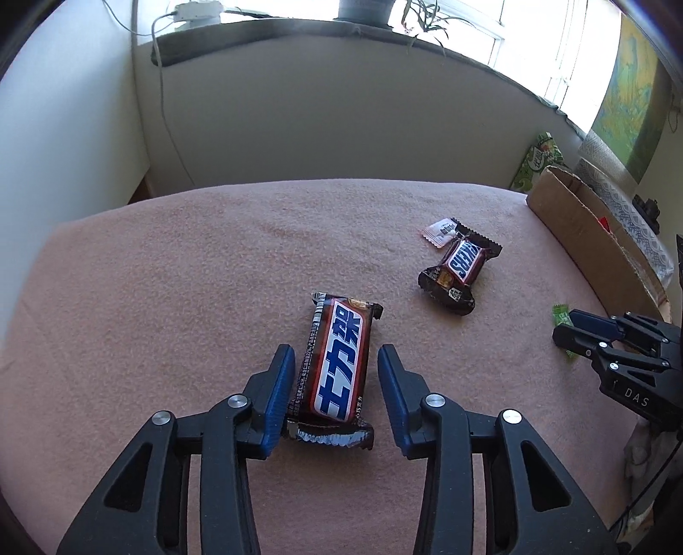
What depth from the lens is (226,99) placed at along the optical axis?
1.356 feet

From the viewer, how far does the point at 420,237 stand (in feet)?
0.640

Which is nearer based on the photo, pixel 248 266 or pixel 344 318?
pixel 344 318

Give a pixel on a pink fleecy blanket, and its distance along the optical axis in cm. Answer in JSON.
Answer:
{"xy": [170, 299], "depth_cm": 13.6}

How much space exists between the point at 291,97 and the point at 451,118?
42.6 cm

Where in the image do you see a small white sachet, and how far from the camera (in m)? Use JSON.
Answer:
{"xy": [439, 230], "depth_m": 0.197}

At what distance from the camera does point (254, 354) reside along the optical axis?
0.407 feet

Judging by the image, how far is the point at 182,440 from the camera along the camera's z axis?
0.060m

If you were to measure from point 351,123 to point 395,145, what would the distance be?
0.457 ft

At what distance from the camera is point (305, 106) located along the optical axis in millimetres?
476

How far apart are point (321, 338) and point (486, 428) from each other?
0.075 metres

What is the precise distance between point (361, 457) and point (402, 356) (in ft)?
0.189

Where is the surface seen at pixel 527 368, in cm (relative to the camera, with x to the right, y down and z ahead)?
(12.7, 5.6, 13.4)

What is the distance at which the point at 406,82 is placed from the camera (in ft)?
1.533

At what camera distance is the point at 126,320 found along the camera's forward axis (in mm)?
122

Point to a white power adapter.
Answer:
[197,10]

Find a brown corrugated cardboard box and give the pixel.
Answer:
[567, 213]

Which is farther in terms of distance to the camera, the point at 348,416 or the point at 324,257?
the point at 324,257

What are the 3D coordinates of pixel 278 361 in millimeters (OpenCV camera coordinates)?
(-24, 31, 102)

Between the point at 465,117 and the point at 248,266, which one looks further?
the point at 465,117

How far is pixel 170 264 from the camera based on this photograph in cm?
15.1
